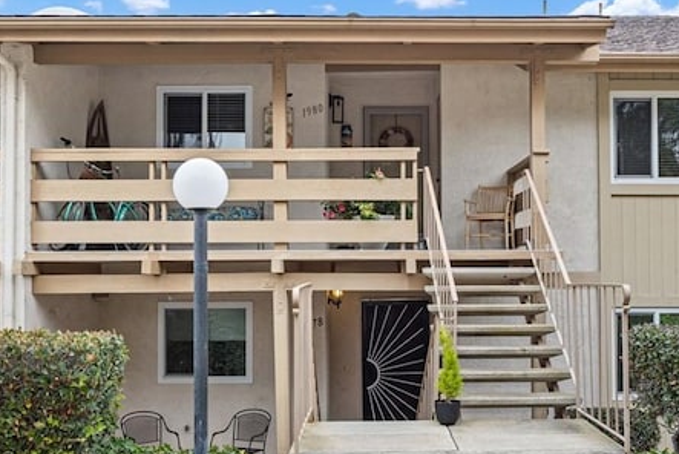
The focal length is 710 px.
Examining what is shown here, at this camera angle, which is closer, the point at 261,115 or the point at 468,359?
the point at 468,359

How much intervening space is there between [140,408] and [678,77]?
8407 millimetres

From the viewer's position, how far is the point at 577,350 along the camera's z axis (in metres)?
6.73

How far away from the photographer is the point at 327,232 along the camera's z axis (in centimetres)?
786

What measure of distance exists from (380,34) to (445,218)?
305 centimetres

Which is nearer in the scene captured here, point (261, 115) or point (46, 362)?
point (46, 362)

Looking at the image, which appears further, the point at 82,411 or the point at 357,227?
the point at 357,227

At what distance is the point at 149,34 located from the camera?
7.74 m

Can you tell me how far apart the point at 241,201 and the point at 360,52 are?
2321mm

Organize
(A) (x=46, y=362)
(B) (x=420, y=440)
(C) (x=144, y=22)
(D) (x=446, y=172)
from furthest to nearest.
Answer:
(D) (x=446, y=172), (C) (x=144, y=22), (B) (x=420, y=440), (A) (x=46, y=362)

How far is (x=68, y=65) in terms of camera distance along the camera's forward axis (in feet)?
27.5

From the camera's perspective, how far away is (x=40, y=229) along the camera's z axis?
8.00 meters

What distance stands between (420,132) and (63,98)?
5.15m

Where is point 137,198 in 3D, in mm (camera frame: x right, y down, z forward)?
(-2225, -309, 8003)

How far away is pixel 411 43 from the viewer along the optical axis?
7866 mm

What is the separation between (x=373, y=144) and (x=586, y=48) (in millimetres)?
4056

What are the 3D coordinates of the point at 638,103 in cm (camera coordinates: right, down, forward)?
(396, -164, 916)

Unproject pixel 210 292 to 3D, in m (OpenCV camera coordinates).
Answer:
(-1.59, 0.81, 8.88)

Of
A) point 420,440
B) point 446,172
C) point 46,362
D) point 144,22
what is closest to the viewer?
point 46,362

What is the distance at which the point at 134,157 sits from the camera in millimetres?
7992

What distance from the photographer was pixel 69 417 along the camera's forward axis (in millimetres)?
4921

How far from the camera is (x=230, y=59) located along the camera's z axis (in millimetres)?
8171

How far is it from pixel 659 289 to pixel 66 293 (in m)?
7.32
